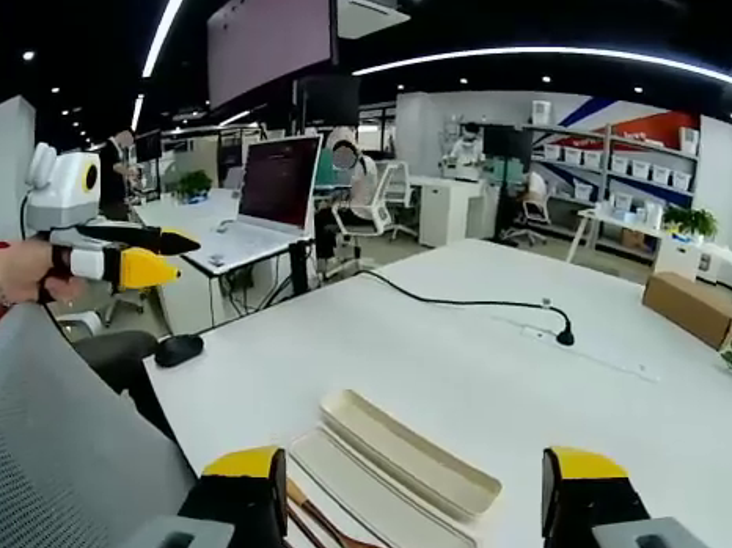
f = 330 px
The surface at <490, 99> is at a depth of 5748mm.
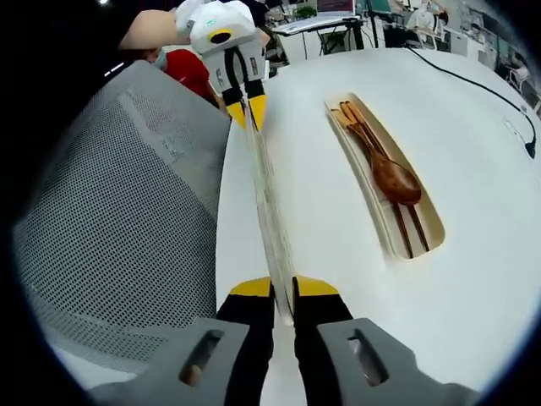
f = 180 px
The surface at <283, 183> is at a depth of 208mm.
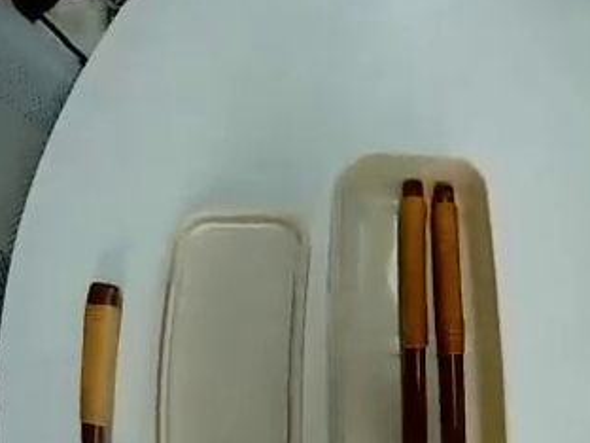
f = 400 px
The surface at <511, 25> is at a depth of 196mm.
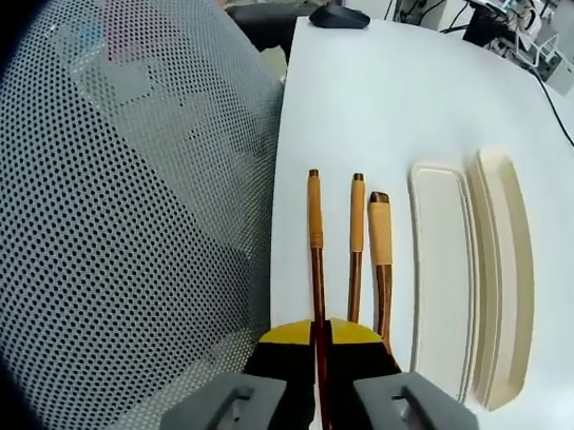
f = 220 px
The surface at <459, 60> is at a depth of 219mm.
